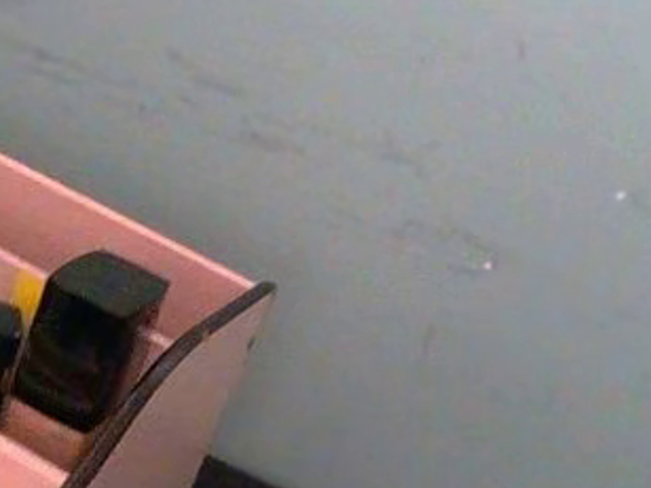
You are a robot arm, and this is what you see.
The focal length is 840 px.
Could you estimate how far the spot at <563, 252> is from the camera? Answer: From the lens, the spot at <563, 252> is about 393 mm away.
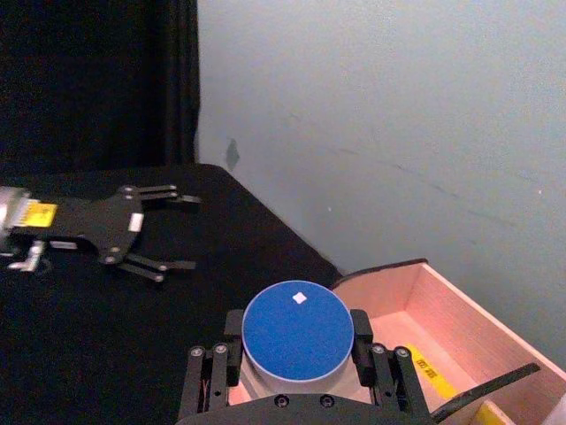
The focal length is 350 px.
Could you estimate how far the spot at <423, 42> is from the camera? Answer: From the lens, the spot at <423, 42> is about 345 mm away.
